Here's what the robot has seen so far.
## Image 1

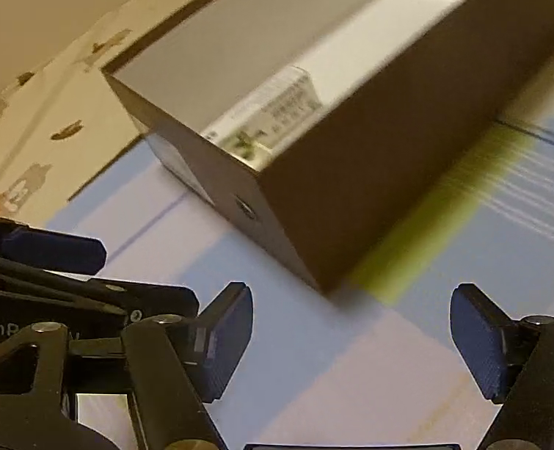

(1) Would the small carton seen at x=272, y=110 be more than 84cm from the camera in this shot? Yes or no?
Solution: no
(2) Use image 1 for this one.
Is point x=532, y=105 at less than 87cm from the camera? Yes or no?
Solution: yes
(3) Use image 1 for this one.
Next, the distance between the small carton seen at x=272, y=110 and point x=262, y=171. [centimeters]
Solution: 19.2cm
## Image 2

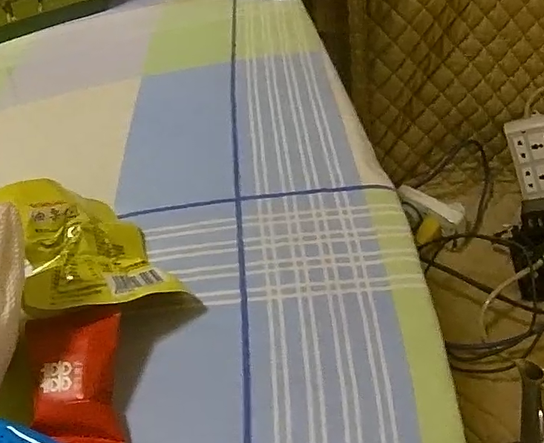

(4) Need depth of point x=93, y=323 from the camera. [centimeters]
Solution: 23.1cm
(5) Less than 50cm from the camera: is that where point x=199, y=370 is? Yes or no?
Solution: yes
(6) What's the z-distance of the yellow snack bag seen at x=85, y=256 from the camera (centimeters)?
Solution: 25.9cm
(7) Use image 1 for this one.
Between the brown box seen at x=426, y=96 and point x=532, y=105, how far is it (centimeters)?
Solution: 12.7cm
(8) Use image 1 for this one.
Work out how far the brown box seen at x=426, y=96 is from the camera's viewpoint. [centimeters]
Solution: 33.1cm
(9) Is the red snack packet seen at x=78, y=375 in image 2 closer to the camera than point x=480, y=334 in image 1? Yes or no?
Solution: no
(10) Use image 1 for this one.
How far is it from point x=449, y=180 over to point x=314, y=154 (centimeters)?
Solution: 13.6cm
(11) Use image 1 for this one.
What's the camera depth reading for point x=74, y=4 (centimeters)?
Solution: 160.8cm
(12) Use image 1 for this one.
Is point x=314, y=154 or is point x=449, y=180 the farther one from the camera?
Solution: point x=449, y=180
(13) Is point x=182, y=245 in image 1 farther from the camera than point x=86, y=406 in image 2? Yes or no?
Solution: yes
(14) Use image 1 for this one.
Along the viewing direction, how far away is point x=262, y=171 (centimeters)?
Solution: 27.8cm
